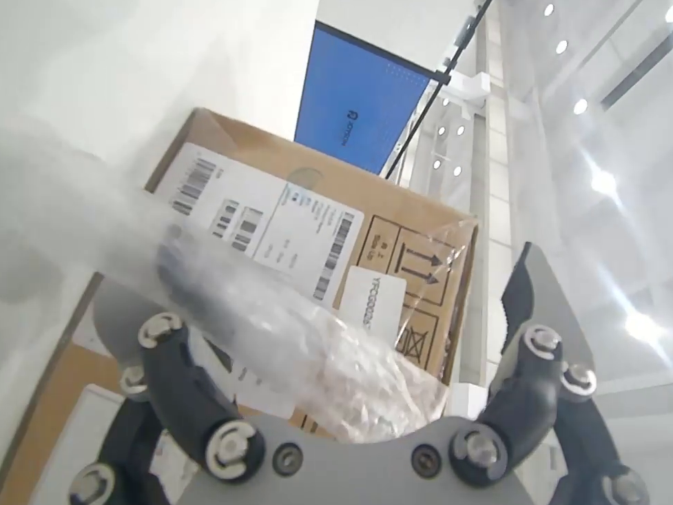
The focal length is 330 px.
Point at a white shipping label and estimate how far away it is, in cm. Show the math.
Position in the image: (371, 304)
Endpoints: (342, 297), (401, 312)
Apparent size = √((401 − 342)² + (312 − 297)²) = 61 px
True size ≈ 3.0 cm
Distance from the camera = focal length × true size ÷ apparent size = 330 × 3.0 ÷ 61 = 16.2 cm
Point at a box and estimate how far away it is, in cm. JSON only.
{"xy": [371, 249], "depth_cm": 16.5}
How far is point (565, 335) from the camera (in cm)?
8.6
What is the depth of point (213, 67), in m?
0.171
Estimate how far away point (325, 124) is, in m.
2.882
